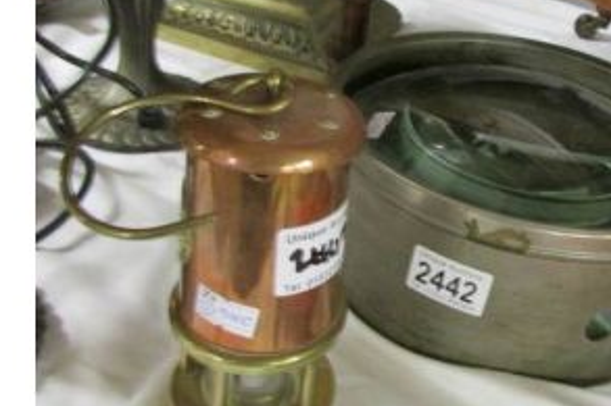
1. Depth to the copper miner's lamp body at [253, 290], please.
0.600 m.
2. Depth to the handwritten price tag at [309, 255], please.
0.600 m.
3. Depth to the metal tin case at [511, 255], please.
0.716 m.
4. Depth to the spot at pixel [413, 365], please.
0.772 m.
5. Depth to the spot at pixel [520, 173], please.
0.779 m.
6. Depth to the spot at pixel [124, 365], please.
0.741 m.
